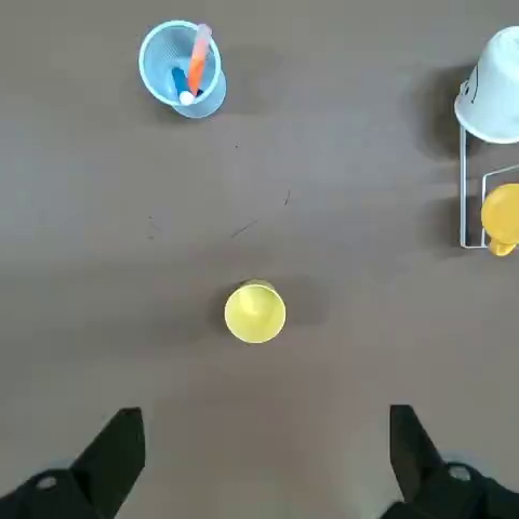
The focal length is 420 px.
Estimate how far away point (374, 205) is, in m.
0.585
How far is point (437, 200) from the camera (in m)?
0.584
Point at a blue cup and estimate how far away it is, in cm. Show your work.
Location: (168, 43)
Edges: (147, 36), (222, 102)
Span in the image = sqrt((222 - 147)**2 + (102 - 36)**2) = 100 px
Real span ~ 11.5 cm
Depth = focal length * real span / span in the image = 420 * 11.5 / 100 = 48.3 cm
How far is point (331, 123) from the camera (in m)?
0.565
